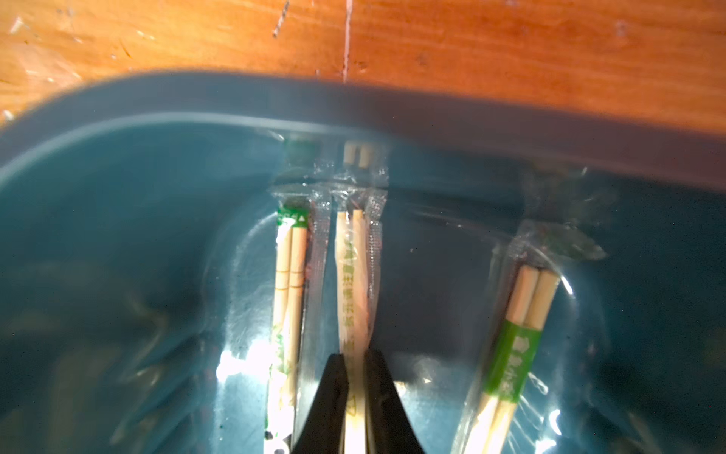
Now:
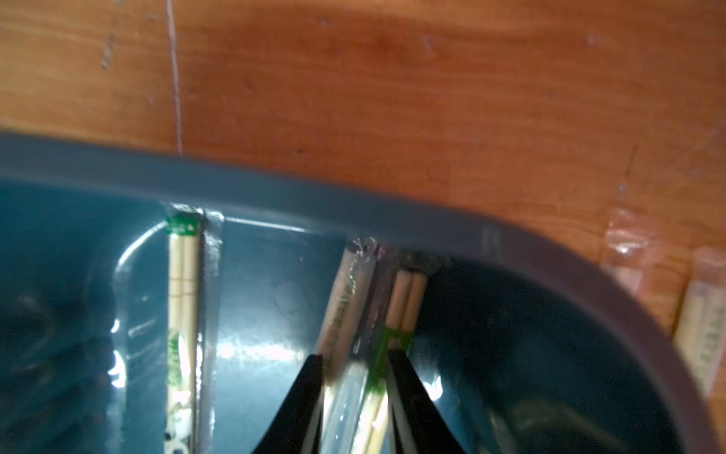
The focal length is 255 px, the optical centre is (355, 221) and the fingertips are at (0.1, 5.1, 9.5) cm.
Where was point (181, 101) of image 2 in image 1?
[349, 74]
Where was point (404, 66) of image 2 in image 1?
[591, 52]
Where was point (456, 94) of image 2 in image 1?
[644, 85]
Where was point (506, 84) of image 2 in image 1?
[703, 77]
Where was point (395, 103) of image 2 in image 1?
[576, 91]
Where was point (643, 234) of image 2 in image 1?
out of view
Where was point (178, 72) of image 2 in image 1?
[350, 44]
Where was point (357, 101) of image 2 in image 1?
[536, 86]
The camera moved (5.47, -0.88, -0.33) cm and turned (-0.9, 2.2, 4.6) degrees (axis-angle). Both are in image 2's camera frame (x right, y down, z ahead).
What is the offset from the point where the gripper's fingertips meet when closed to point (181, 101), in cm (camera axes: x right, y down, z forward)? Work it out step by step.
In image 1: (349, 74)
Lens distortion: small
Without the rotation = (349, 74) rotated by (0.9, -2.2, -4.6) degrees = (327, 70)
Disparity in x = 327 - 181 = 146 px
Pixels from centre = 327 - 355 = -28 px
Depth = (focal length * move right - pixels from centre * move ahead) / disparity = (255 * 5.47 - (-28) * (-0.33)) / 146 = (1394.85 - 9.24) / 146 = 1385.61 / 146 = 9.5 cm
Right of the camera ~ -6.5 cm
Down from the camera ~ -4.2 cm
From the fingertips = (right, down, depth) - fingertips = (-6.5, -4.2, 9.5) - (0.1, 5.1, 9.5) = (-6.6, -9.3, 0.0) cm
If I closed now, would that point be between the fingertips? no
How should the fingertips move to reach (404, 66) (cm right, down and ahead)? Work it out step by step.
In image 1: (591, 52)
Lens distortion: small
Without the rotation = (591, 52) rotated by (0.9, -2.2, -4.6) degrees = (562, 34)
Disparity in x = 562 - 404 = 158 px
Pixels from centre = 562 - 355 = 207 px
Depth = (focal length * move right - pixels from centre * move ahead) / disparity = (255 * 5.47 - 207 * (-0.33)) / 158 = (1394.85 - (-68.31)) / 158 = 1463.16 / 158 = 9.3 cm
Right of the camera ~ 1.8 cm
Down from the camera ~ -5.3 cm
From the fingertips = (right, down, depth) - fingertips = (1.8, -5.3, 9.3) - (0.1, 5.1, 9.5) = (1.7, -10.4, -0.2) cm
If I closed now, would that point be between the fingertips? no
